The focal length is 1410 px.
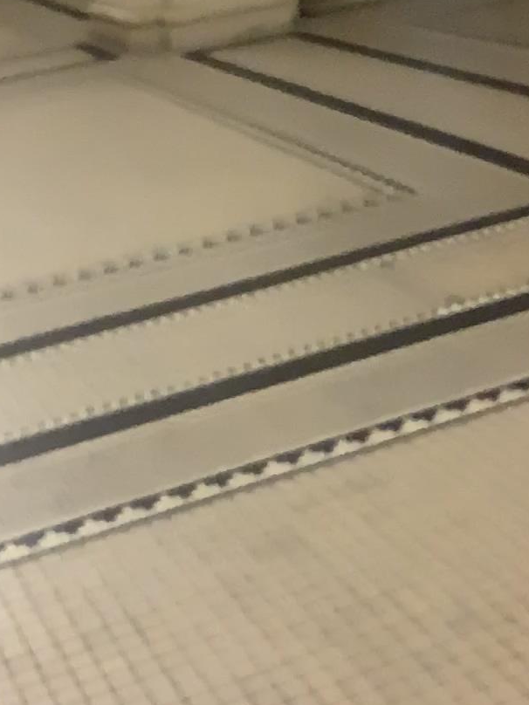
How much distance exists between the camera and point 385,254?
13.0 ft

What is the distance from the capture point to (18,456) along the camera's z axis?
121 inches

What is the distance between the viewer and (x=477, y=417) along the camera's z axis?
9.71ft

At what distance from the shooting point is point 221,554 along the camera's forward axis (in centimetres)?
258

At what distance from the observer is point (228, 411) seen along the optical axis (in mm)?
3151

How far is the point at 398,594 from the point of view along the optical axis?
7.82 ft

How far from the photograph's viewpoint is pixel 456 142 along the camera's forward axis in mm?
4914

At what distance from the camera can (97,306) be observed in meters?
3.89
